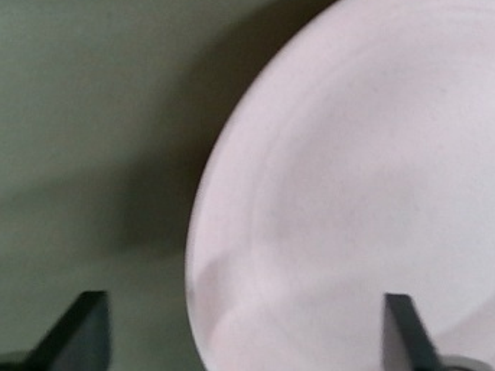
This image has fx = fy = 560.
Prompt: Can you confirm the pink plate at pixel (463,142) lies to the right of the end effector?
Response: Yes

Prompt: Robot, how far up or down in your own frame do you need to shift to line up with the pink plate, in centimeters? Leave out the unit. Positive means up.
Response: 5.0

Prompt: Forward distance along the approach axis, fingertips to the pink plate, in centimeters? Leave out the unit.
Response: 5.6

